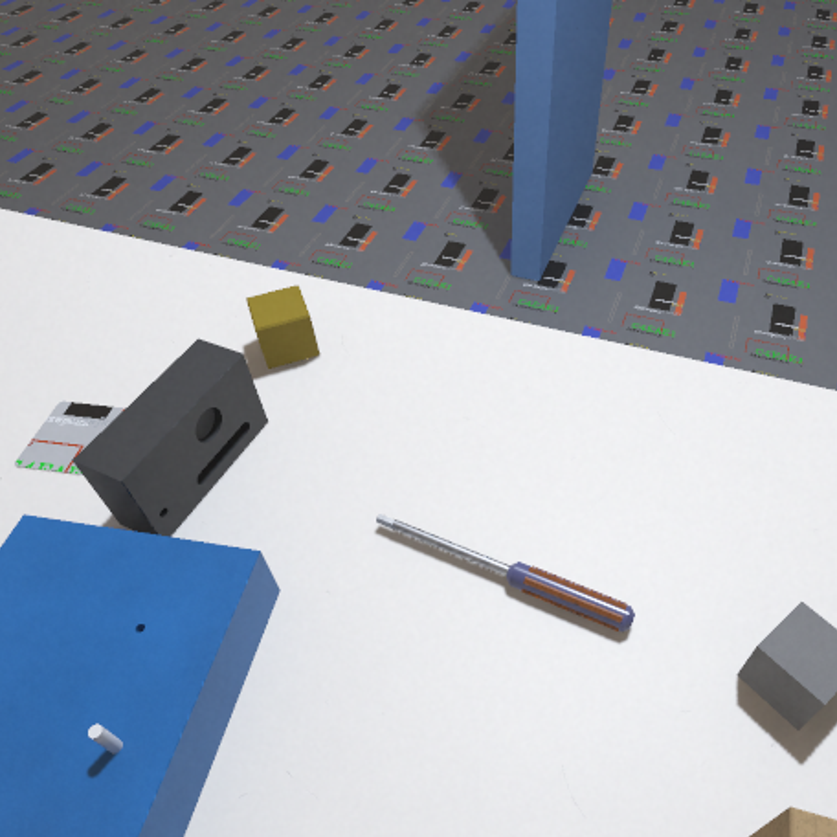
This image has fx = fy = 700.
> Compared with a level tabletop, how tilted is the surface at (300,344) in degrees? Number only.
90
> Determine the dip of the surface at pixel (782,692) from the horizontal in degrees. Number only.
90
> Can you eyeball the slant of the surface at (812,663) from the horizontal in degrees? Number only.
0
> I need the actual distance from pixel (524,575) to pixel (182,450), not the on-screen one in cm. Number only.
19
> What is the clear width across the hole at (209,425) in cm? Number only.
2
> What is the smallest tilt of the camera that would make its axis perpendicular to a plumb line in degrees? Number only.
48
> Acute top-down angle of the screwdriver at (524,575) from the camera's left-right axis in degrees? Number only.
28
